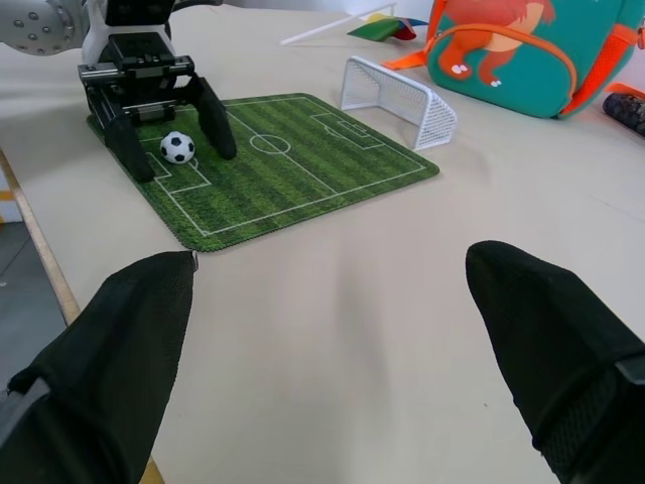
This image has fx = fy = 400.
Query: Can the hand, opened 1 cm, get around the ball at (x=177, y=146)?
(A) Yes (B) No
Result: (B) No
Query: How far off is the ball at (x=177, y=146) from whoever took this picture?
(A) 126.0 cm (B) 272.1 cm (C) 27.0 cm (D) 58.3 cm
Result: (C) 27.0 cm
